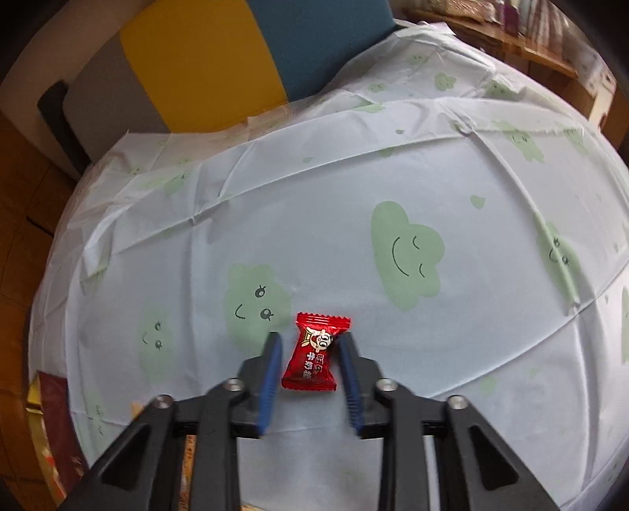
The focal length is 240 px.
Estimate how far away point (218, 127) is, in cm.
59.3
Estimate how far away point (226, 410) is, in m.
0.06
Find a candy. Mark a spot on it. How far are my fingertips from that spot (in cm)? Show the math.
Where the fingertips would meet: at (310, 341), depth ~ 12.9 cm
Candy: at (309, 366), depth ~ 11.3 cm
Ahead = object depth - fingertip depth = 11.3 - 12.9 = -1.6 cm
Right of the fingertips ~ -0.1 cm
Down from the fingertips ~ 0.9 cm
Straight-line distance = sqrt(ahead**2 + right**2 + down**2) = sqrt((-1.6)**2 + (-0.1)**2 + 0.9**2) = 1.8 cm
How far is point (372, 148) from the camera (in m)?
0.17
